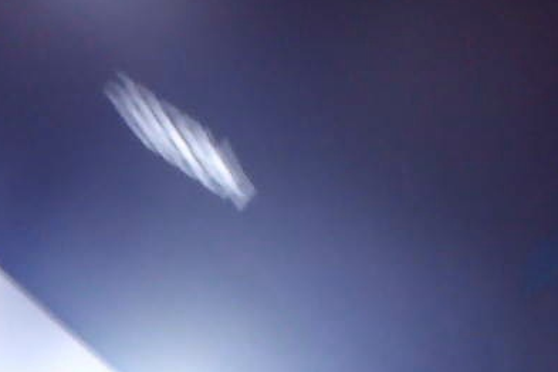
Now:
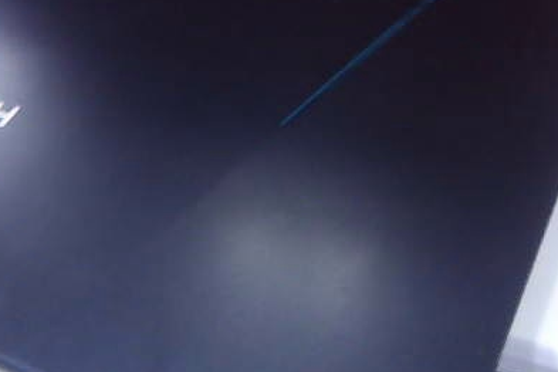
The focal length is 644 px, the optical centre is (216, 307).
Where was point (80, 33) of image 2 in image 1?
[326, 80]
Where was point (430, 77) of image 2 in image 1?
out of view
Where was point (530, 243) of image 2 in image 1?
out of view
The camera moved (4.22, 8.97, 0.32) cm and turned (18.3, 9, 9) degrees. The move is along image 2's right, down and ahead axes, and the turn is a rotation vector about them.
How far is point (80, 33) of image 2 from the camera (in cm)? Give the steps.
Match in image 1: (326, 80)
Lens distortion: small
With the camera's turn undone = (326, 80) rotated by (-18.3, -9, -9) degrees = (201, 290)
Parallax in y = 290 - 33 = 257 px
Pixels from centre = 290 - 307 = -17 px
Depth = (focal length · move down - pixels from centre · move ahead) / parallax = (644 · 8.97 - (-17) · 0.32) / 257 = (5776.68 - (-5.44)) / 257 = 5782.12 / 257 = 22.5 cm
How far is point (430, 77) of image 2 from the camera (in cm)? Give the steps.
Match in image 1: out of view, so can't triangulate
Depth ≈ 18.0 cm
